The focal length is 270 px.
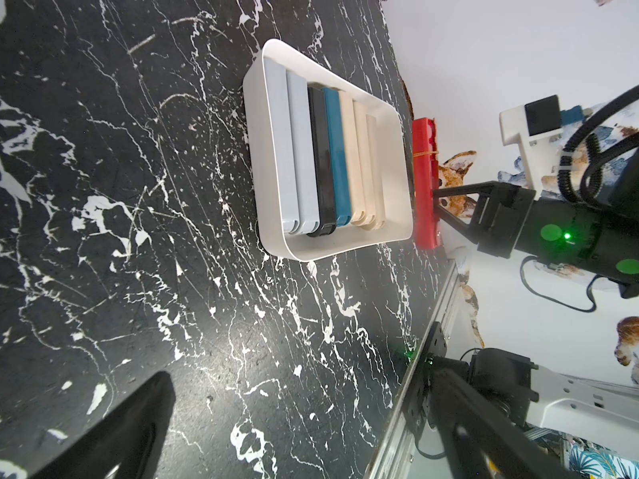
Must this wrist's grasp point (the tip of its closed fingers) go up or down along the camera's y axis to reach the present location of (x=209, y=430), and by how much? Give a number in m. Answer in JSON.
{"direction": "down", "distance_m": 0.086}

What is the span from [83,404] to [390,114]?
0.433 m

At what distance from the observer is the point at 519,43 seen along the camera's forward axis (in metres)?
0.477

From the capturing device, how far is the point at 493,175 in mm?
581

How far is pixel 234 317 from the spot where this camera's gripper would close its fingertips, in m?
0.143

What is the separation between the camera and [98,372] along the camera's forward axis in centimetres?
15.2

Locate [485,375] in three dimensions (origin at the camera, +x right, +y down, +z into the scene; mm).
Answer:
(245, 189, 416)

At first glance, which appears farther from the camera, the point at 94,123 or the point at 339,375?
the point at 339,375

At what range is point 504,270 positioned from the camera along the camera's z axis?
2.151ft

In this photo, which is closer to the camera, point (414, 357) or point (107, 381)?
point (107, 381)

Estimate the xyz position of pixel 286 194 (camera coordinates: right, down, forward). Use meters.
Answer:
(-0.029, -0.037, 0.230)

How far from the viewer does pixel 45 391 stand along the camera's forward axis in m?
0.135

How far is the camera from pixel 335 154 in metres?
0.282

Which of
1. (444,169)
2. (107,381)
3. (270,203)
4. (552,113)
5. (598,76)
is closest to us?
(107,381)

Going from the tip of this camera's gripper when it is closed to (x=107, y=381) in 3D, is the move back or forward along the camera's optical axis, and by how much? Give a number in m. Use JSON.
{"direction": "forward", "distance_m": 0.060}

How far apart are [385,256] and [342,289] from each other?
123mm

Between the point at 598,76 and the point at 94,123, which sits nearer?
the point at 94,123

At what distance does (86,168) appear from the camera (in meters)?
0.155

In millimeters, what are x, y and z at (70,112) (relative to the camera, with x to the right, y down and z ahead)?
(-150, -72, 151)

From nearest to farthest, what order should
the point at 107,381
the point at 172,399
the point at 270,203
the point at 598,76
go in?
the point at 172,399 → the point at 107,381 → the point at 270,203 → the point at 598,76

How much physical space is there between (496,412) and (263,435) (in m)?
0.218

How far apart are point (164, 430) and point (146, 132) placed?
0.176m

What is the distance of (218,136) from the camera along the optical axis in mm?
224

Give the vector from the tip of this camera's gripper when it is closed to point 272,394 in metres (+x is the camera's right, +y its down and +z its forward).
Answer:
(-0.038, 0.084, 0.149)

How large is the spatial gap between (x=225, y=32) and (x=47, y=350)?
264 millimetres

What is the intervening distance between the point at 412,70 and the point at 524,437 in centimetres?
64.5

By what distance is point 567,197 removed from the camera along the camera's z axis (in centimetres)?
26.6
